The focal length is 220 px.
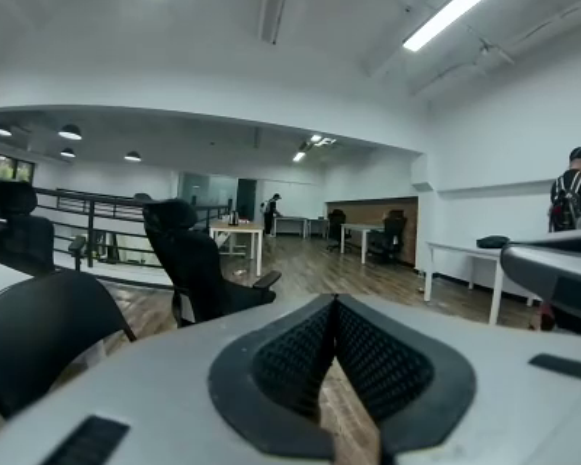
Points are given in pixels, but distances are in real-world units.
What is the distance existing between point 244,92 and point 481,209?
12.958ft

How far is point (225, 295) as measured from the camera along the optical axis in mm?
1198

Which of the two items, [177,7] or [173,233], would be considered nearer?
[173,233]

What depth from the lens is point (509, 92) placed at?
5.541 feet

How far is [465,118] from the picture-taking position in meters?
2.500

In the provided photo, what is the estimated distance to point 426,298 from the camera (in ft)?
8.297

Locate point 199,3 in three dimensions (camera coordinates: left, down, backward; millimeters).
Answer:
(1483, -3082, -2039)

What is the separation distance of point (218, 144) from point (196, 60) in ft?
11.028

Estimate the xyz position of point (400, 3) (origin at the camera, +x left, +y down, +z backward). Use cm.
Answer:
(-123.8, -275.7, -154.4)

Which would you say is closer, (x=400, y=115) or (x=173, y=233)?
(x=173, y=233)

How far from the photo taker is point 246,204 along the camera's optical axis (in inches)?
250.06

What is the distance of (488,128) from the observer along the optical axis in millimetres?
2140

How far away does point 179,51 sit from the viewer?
2.501 meters

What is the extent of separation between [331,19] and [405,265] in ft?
15.317

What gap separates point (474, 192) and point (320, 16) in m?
3.502

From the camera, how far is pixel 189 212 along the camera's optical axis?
0.976 m

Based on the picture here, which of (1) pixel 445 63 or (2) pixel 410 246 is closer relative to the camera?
(1) pixel 445 63
